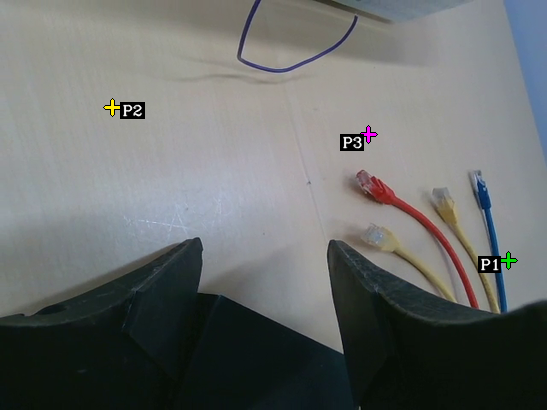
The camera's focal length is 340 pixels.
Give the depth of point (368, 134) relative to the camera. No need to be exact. 255 mm.
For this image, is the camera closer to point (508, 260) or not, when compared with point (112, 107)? No.
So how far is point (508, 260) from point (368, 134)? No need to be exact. 276 mm.
